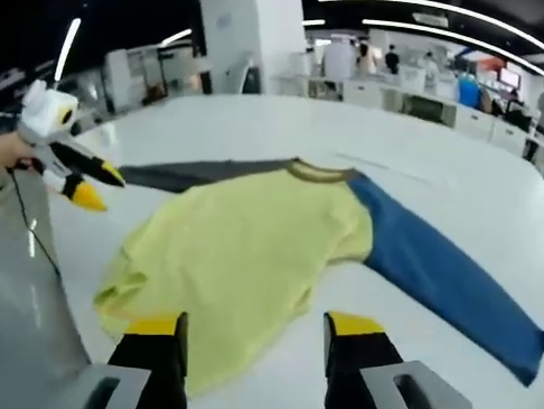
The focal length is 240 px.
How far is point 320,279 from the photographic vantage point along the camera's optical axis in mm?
246

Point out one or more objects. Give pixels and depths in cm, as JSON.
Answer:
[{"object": "blue sleeve", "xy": [450, 282], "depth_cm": 21.3}, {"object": "grey sleeve", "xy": [193, 176], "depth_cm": 46.4}, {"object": "white pillar", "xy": [261, 25], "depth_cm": 228.3}]

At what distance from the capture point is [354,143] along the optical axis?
0.57m

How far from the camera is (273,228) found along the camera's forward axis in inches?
12.61

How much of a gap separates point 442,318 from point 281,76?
3.02 m

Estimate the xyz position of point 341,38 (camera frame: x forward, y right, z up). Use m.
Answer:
(4.111, 1.589, 3.609)

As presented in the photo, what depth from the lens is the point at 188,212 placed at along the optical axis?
0.36 metres

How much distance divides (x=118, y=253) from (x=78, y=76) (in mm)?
6759

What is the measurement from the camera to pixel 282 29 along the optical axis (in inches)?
100.42

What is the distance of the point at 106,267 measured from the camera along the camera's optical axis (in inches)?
10.42

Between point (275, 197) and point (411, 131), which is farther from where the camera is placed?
point (411, 131)

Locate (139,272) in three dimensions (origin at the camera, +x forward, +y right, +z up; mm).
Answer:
(256, -165, -85)

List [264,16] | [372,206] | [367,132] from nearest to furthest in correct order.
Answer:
[372,206] < [367,132] < [264,16]

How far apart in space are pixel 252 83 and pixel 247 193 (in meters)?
2.65

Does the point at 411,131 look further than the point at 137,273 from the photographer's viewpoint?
Yes

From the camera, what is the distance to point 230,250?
28.8 cm

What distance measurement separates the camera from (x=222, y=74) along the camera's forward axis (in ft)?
9.87

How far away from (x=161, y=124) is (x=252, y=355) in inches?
39.65
